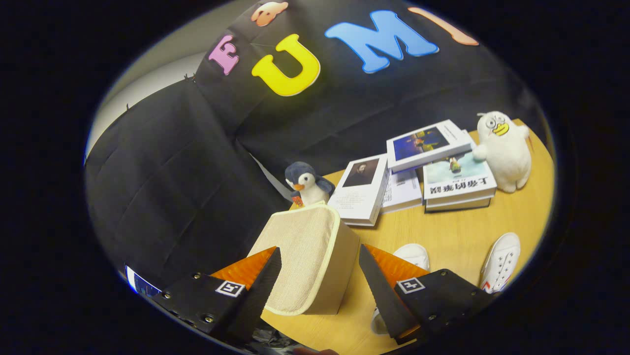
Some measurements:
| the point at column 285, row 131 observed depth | 82.3cm |
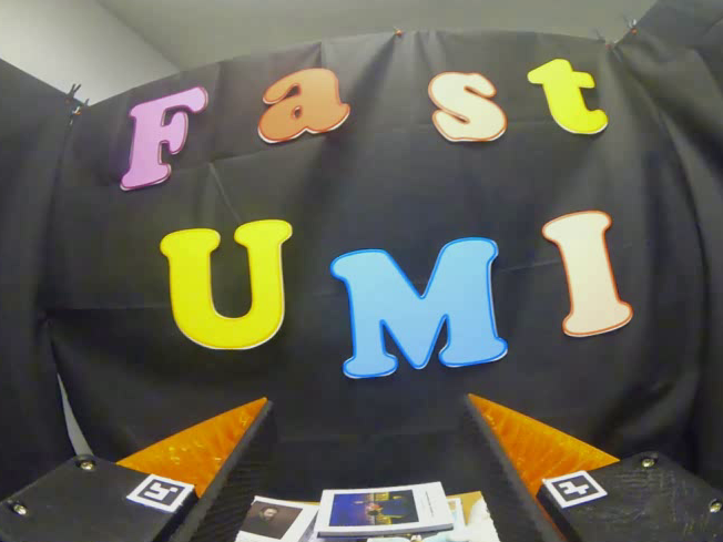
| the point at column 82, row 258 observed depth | 84.5cm |
